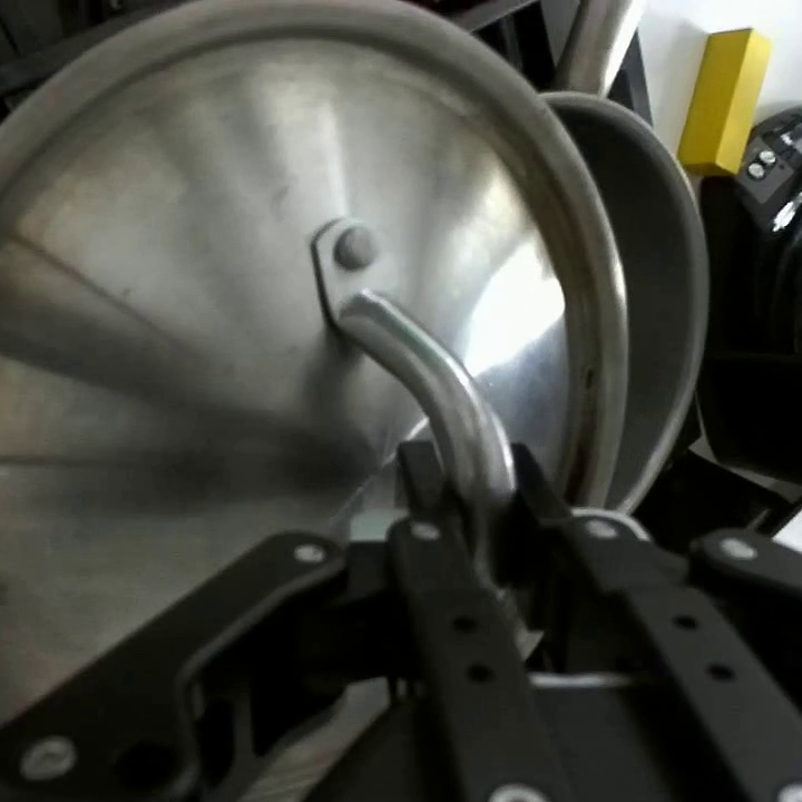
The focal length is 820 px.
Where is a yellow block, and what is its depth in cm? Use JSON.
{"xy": [740, 48], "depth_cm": 49.0}
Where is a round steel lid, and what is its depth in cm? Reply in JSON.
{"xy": [126, 413], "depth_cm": 15.5}
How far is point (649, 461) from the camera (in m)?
0.370
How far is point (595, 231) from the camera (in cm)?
19.8
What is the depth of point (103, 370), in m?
0.152
